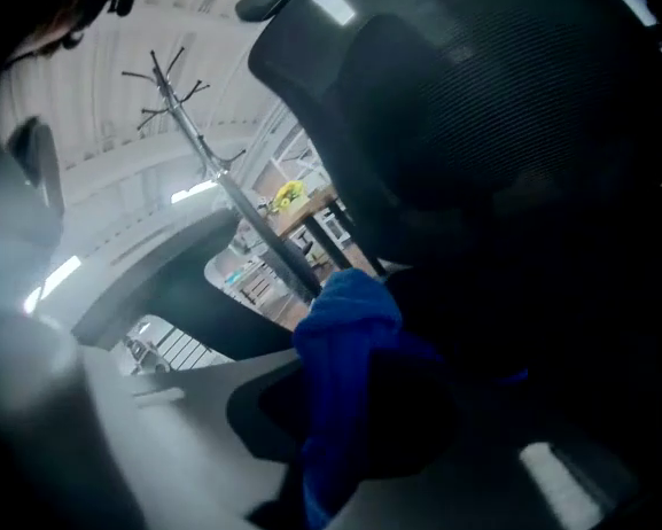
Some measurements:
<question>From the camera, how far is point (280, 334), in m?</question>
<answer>0.192</answer>
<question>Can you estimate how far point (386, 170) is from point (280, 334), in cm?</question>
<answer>21.8</answer>
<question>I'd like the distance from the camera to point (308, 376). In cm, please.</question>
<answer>8.0</answer>
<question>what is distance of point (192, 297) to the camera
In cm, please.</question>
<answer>14.8</answer>
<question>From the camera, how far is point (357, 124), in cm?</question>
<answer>14.5</answer>
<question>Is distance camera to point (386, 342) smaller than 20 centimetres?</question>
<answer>Yes</answer>
